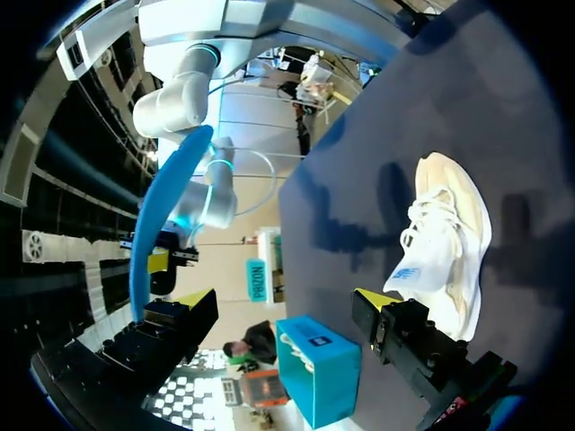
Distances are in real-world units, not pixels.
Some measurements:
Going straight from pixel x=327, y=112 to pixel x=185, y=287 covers 2.7 m.
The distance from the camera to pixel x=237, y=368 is 5.0 m.
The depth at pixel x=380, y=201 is 0.4 m.
